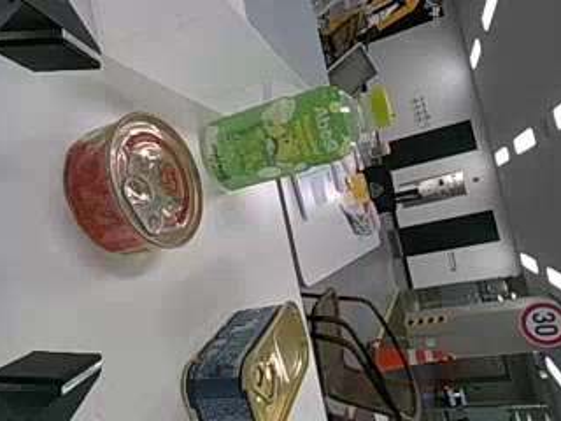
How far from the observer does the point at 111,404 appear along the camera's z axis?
183mm

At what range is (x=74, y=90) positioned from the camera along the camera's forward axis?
207 mm

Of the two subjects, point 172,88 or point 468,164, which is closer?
point 172,88

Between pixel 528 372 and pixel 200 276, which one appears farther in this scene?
pixel 528 372

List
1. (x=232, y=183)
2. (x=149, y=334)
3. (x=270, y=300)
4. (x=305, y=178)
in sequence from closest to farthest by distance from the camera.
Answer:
(x=149, y=334) < (x=232, y=183) < (x=270, y=300) < (x=305, y=178)

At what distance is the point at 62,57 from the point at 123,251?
106mm

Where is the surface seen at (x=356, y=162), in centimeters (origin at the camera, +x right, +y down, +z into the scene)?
(33.1, -21.0, 164.9)

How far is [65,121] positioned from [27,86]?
2.3 centimetres

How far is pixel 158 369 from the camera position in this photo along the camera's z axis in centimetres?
21.7

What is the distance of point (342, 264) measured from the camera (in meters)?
1.097

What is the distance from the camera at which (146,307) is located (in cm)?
22.0

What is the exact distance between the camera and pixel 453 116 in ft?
21.697

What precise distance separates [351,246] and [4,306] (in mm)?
1149

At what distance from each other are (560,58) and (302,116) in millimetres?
4810

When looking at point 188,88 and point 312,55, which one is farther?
point 312,55

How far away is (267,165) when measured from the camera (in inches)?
12.02

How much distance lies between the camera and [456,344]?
432.9 centimetres

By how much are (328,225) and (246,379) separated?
84.7 cm

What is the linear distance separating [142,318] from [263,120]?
0.551 ft

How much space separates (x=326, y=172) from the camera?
3.712ft

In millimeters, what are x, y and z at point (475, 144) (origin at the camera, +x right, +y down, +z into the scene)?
(3446, -1162, 6630)

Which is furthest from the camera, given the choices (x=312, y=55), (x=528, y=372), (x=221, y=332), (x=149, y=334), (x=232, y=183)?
(x=528, y=372)

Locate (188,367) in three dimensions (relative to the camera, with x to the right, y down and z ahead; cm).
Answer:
(-5.8, 9.9, 24.0)
